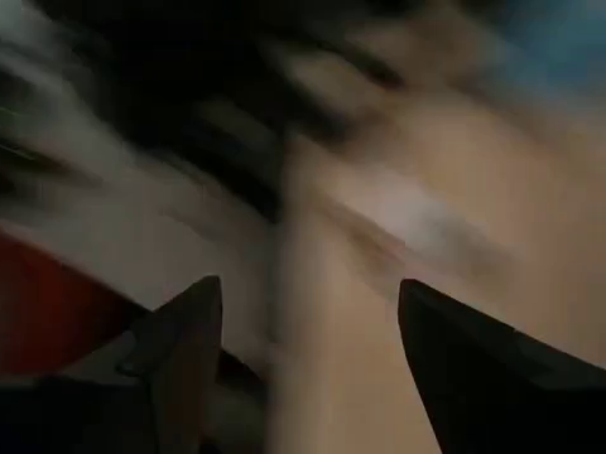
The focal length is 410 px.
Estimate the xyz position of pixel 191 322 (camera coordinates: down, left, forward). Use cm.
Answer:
(1.9, 2.2, 7.9)

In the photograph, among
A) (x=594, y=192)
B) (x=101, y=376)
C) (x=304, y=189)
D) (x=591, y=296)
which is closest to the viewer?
(x=101, y=376)

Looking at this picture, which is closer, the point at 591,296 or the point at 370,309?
the point at 591,296

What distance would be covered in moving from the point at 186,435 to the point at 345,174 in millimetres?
668

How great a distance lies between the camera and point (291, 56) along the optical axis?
0.74 meters

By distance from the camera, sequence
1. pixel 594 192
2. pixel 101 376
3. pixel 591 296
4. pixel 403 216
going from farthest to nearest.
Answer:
pixel 403 216 → pixel 594 192 → pixel 591 296 → pixel 101 376

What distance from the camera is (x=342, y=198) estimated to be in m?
0.69

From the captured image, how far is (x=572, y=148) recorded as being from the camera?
1.826 feet

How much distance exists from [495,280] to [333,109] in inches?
17.77

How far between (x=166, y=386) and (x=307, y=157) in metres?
0.76

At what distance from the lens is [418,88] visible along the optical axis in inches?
29.93

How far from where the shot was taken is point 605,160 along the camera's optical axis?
52.8 cm

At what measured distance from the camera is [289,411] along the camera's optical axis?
0.52 metres

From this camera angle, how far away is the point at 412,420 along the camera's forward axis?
1.489ft

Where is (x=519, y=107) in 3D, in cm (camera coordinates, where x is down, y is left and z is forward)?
(-17.4, -31.3, 62.3)

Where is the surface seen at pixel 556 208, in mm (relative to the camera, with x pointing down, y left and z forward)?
(-22, -303, 519)

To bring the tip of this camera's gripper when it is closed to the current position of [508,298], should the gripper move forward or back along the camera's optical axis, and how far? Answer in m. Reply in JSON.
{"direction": "forward", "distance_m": 0.374}

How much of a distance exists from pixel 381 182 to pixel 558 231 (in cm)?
25.4

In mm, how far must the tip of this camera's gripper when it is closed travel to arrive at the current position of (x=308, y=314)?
495

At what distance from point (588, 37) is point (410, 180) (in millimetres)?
293

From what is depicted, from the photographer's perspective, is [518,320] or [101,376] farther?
[518,320]

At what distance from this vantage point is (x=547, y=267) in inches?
19.07

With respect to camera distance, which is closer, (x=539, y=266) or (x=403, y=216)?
(x=539, y=266)

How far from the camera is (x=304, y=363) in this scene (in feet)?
1.81

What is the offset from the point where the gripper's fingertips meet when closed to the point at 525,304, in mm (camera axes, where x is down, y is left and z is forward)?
(67, -244, 362)

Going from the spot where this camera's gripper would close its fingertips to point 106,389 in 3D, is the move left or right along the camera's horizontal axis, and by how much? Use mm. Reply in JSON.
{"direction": "left", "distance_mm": 28}

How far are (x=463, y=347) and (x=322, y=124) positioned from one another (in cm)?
76.3
